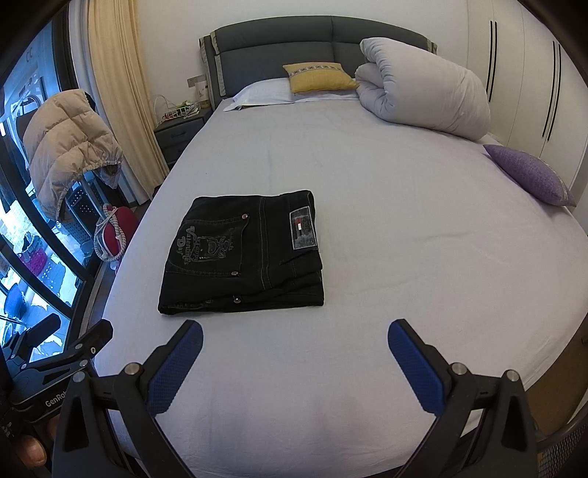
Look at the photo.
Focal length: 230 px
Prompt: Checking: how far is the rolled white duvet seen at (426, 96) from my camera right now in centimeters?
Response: Around 62.4 cm

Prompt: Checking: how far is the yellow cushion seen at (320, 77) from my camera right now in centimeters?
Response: Around 103.9 cm

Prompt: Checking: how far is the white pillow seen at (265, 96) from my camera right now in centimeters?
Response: Around 116.0 cm

